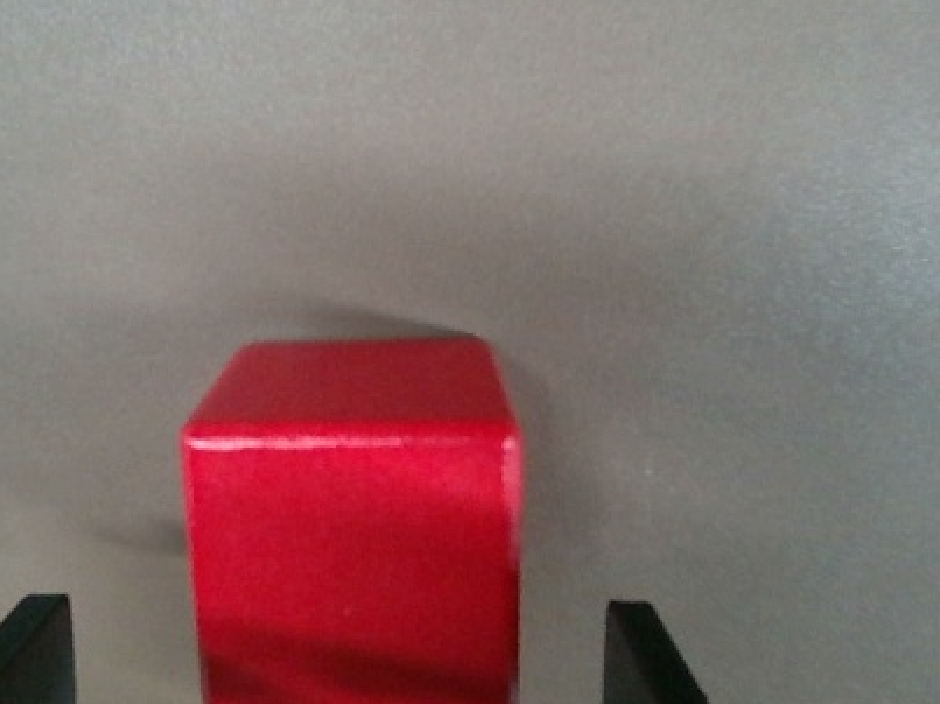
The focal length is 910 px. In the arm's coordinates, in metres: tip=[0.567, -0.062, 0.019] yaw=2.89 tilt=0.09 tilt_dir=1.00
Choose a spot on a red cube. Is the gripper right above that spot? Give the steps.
Red cube: pixel (355, 525)
Spot straight below the gripper: (350, 593)
Gap right in the picture ≈ 0.006 m
Gap up in the picture ≈ 0.037 m
Picture right, in the arm's axes = (cos(yaw), sin(yaw)) = (cos(2.89), sin(2.89)) = (-0.969, 0.249)
Picture up, in the arm's axes = (-sin(yaw), cos(yaw)) = (-0.249, -0.969)
Move = gap right * picture right + gap up * picture up = 0.006 * (-0.969, 0.249) + 0.037 * (-0.249, -0.969) = (-0.015, -0.034) m
New position = tip + move = (0.567, -0.062) + (-0.015, -0.034) = (0.552, -0.096) m
Distance to move = sqrt((-0.015)^2 + (-0.034)^2) = 0.037 m
Lined up (within 0.02 m)? 0.037 >= 0.02, so no
